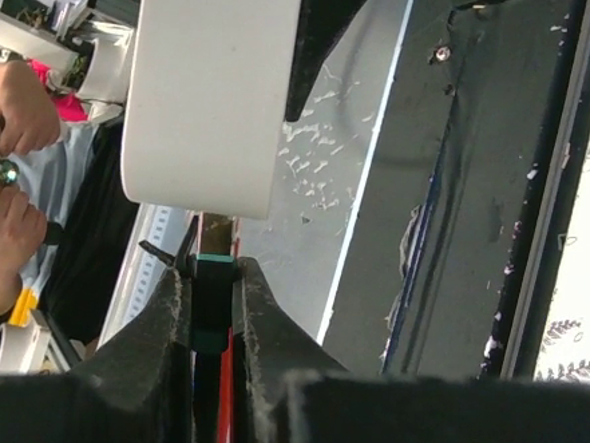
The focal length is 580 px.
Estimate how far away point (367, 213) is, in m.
0.384
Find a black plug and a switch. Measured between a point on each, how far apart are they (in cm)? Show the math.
Black plug: at (212, 284), depth ≈ 11.7 cm
Switch: at (214, 40), depth ≈ 8.5 cm
Offset in the image plane ≈ 4.1 cm
Depth offset = 11.7 - 8.5 = 3.2 cm
Distance = √(offset in the image plane² + depth offset²) = √(4.1² + 3.2²) = 5.2 cm
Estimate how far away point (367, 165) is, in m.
0.401
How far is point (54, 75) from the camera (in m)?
0.962
